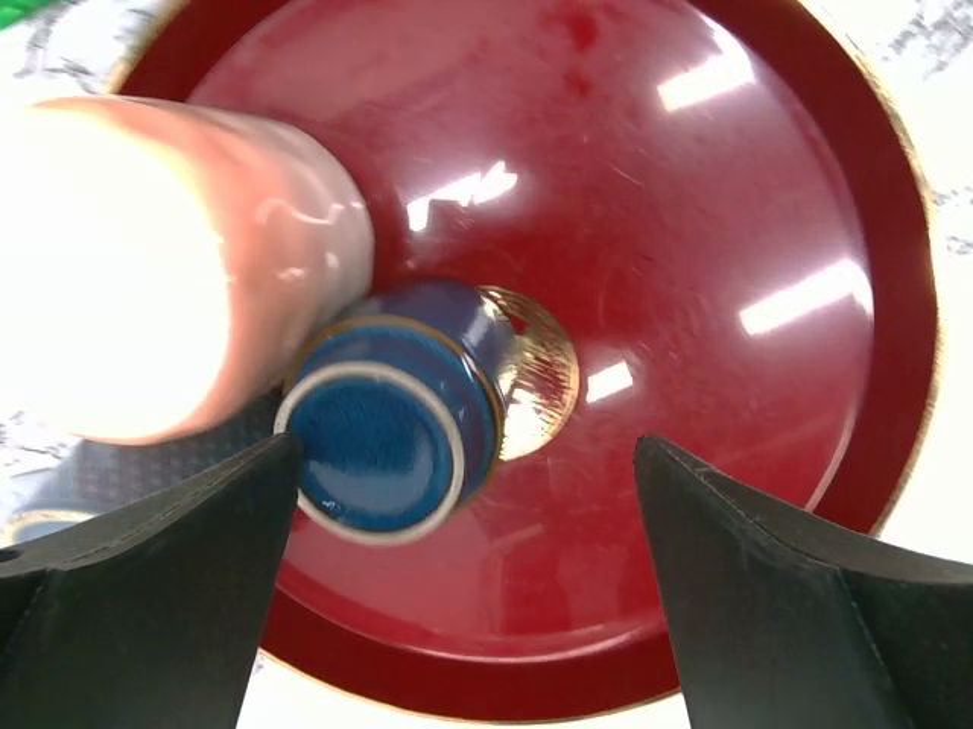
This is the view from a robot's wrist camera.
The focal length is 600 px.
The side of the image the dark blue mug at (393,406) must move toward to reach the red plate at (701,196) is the right.
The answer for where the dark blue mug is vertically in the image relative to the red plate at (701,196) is down.
